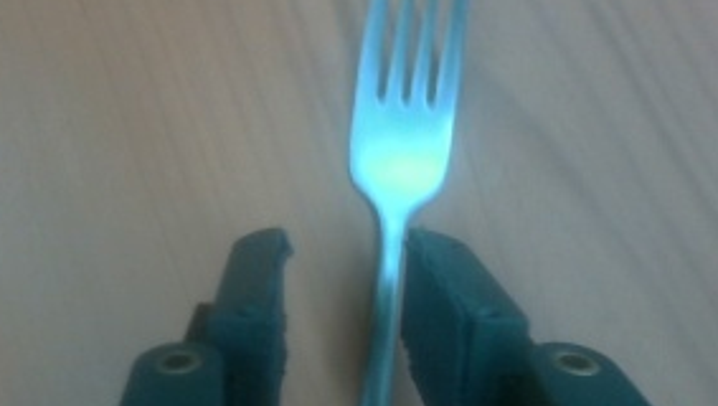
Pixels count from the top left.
- Estimate how far from the lens the fork at (402, 158) is.
A: 14.0 centimeters B: 8.1 centimeters C: 4.7 centimeters
- A: 14.0 centimeters
- Find the depth of the tray at (74, 120).
A: 14.4 centimeters B: 21.4 centimeters C: 9.7 centimeters D: 6.5 centimeters
- A: 14.4 centimeters
- Does point (6, 19) lie beyond 30 centimeters of the camera?
A: No B: Yes
- A: No
